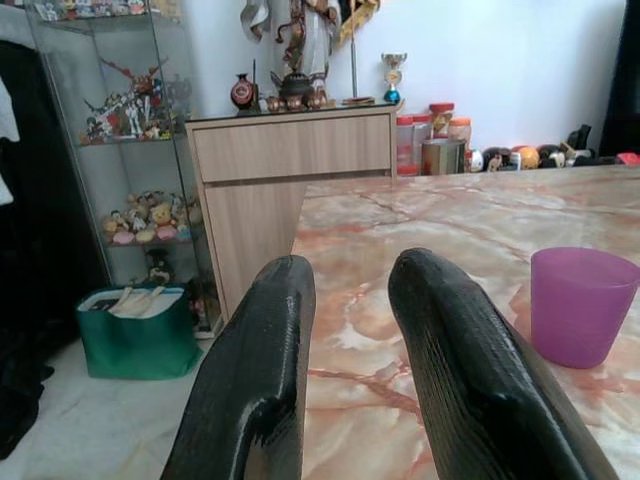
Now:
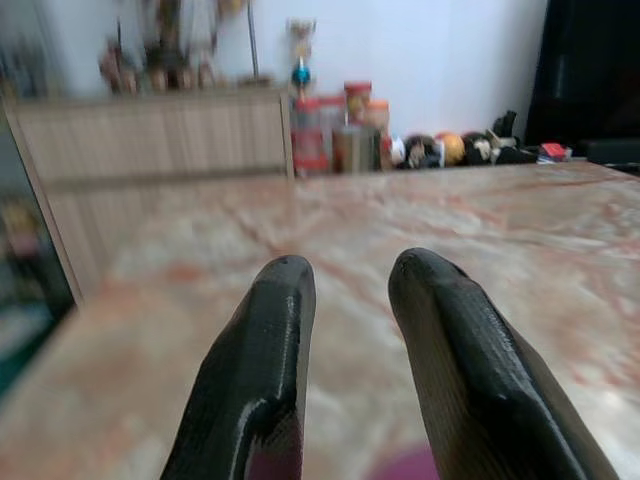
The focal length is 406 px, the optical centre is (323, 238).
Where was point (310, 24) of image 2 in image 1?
[402, 56]
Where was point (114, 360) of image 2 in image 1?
[334, 263]
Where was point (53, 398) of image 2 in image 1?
hidden
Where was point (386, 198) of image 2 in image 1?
[483, 187]
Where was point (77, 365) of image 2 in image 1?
[313, 265]
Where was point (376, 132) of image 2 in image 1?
[461, 144]
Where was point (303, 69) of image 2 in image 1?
[394, 92]
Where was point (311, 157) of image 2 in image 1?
[404, 164]
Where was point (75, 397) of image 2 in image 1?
[323, 276]
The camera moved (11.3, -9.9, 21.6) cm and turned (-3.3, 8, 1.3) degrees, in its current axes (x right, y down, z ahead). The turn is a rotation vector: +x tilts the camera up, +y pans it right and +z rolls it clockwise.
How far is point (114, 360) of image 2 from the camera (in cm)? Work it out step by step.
Match in image 1: (334, 263)
Lens distortion: small
With the camera's turn undone = (334, 263) rotated by (3.3, -8, -1.3) degrees = (277, 240)
Shift in x = 277 - 114 = 163 px
Pixels from centre = 277 - 323 = -46 px
Depth = (focal length × move right - pixels from centre × move ahead) / shift = (406 × 11.3 - (-46) × 21.6) / 163 = (4587.8 - (-993.6)) / 163 = 5581.4 / 163 = 34.2 cm
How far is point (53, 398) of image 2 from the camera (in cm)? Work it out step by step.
Match in image 1: hidden, so can't triangulate
Depth ≈ 29.7 cm
